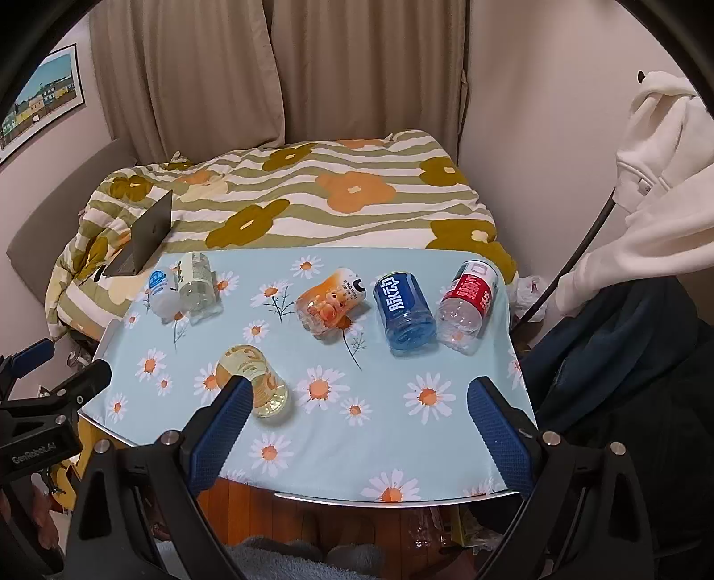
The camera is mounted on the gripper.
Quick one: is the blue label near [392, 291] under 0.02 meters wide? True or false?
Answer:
false
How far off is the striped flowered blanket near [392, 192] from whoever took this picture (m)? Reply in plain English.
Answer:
Estimated at 0.922 meters.
